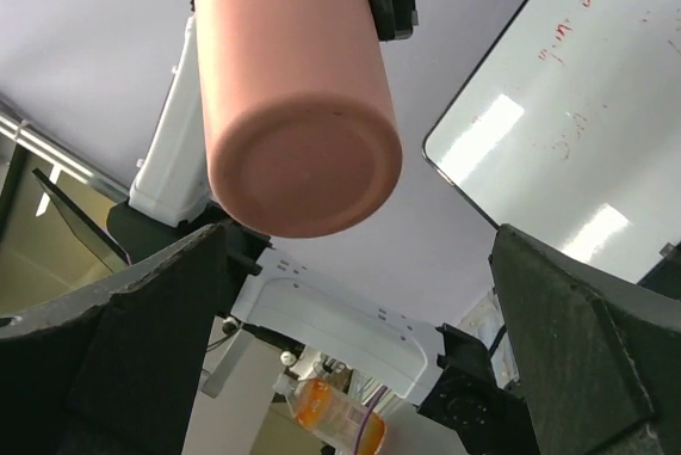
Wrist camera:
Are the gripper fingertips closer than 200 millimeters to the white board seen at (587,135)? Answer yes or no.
No

